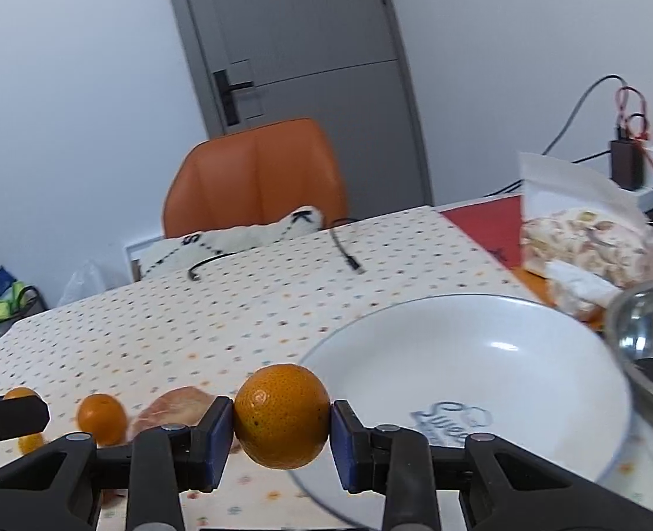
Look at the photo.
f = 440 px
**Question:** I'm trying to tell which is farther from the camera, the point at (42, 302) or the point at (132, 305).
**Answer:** The point at (42, 302).

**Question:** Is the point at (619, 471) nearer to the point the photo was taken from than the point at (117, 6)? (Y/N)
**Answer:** Y.

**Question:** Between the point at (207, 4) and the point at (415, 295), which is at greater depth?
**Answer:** The point at (207, 4).

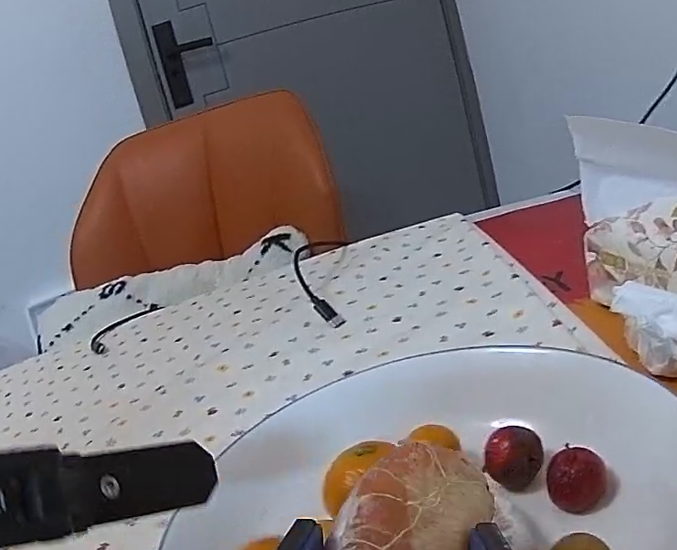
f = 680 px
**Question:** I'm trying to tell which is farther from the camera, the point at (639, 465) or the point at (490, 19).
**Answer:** The point at (490, 19).

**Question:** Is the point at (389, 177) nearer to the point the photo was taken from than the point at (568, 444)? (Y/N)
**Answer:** N.

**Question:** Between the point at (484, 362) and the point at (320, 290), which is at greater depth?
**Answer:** The point at (320, 290).

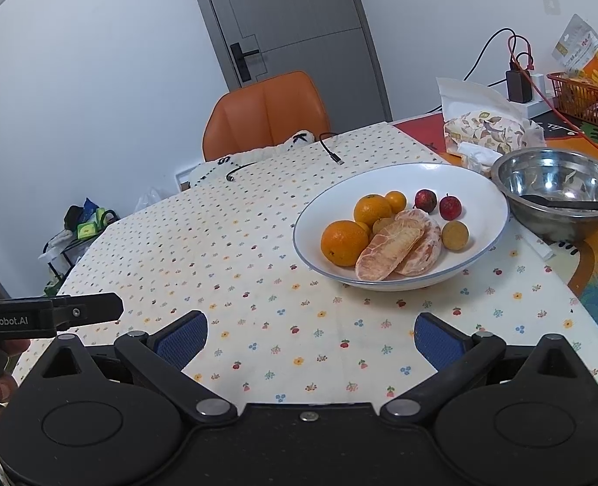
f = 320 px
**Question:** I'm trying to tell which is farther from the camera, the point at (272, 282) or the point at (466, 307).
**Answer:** The point at (272, 282).

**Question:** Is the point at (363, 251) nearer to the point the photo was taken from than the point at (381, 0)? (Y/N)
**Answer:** Y.

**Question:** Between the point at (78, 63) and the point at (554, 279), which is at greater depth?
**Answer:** The point at (78, 63).

